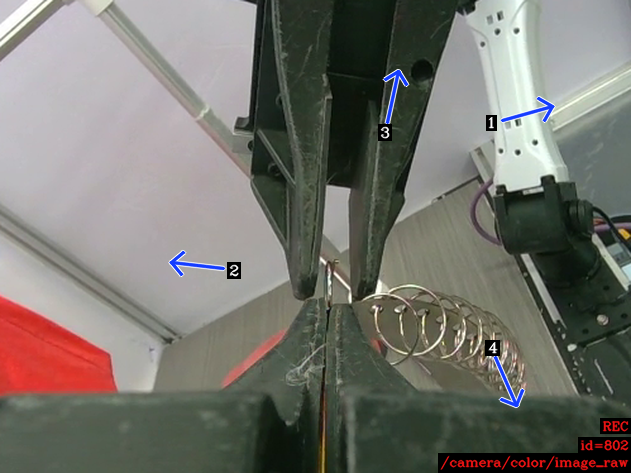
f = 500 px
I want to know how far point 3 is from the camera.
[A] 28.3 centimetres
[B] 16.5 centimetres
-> B
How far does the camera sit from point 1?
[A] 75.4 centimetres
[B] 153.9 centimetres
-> A
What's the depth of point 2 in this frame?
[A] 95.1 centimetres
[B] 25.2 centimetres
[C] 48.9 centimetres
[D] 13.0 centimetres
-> A
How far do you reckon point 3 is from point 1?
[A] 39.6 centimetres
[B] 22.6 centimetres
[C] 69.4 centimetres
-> C
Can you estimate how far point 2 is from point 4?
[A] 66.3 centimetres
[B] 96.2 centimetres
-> B
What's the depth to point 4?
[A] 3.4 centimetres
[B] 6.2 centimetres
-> A
